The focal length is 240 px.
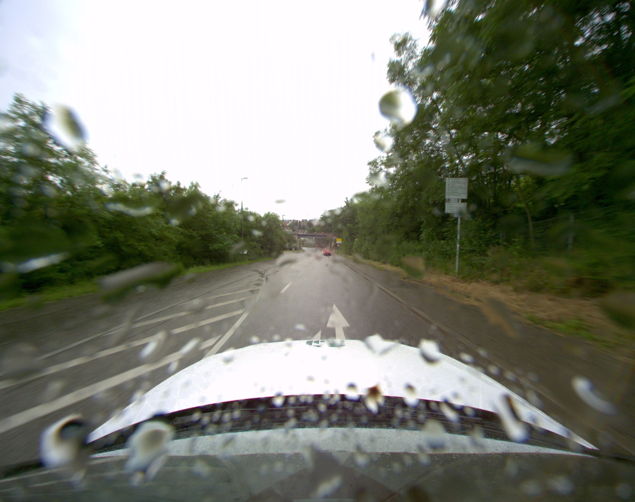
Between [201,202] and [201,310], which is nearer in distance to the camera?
[201,310]

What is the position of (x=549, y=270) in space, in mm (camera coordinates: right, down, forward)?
(5639, 525, 5892)

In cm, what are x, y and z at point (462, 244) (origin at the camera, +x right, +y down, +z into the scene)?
(558, -20, 946)

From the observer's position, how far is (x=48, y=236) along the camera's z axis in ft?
32.1

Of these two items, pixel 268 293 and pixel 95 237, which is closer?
pixel 268 293

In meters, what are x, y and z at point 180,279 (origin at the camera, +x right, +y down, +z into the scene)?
(-7.61, 1.56, 12.76)

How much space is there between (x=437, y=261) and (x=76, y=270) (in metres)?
15.6

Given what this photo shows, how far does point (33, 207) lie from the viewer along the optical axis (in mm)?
8854

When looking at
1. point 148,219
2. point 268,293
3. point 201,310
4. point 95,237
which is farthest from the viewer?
point 148,219

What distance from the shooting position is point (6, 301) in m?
6.59

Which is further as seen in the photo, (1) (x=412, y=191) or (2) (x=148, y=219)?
(2) (x=148, y=219)

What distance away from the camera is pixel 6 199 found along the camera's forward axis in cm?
909

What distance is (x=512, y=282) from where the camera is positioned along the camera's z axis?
22.0ft

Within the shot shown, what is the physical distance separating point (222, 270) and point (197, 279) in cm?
568

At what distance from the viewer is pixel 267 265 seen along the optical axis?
76.9 feet

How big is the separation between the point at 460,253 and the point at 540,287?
11.5 ft

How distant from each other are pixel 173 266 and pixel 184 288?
10.1 meters

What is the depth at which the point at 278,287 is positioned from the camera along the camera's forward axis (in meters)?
9.71

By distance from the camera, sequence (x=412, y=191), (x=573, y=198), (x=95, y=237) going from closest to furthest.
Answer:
(x=573, y=198) → (x=95, y=237) → (x=412, y=191)

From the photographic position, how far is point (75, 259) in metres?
10.5

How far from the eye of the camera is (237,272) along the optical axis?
52.8 ft

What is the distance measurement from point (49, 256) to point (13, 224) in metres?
1.89

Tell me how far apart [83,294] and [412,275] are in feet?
45.7
